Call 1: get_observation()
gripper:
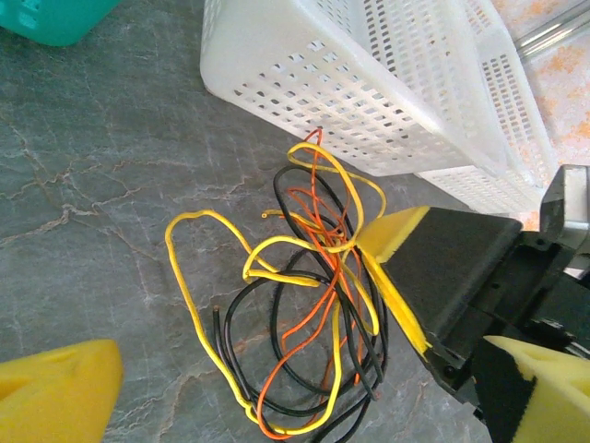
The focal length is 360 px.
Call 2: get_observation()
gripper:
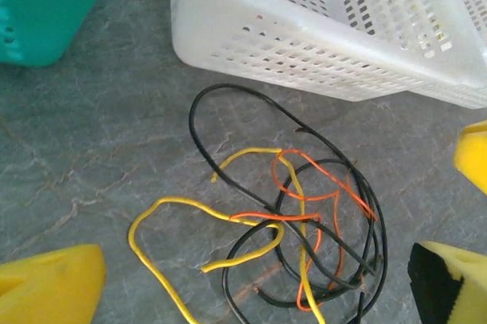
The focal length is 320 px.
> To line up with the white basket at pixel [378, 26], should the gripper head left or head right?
right
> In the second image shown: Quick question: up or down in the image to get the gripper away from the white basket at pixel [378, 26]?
down
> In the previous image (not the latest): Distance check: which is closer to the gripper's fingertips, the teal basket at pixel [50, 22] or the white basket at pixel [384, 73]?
white basket
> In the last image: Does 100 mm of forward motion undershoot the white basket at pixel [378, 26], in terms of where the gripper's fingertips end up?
yes
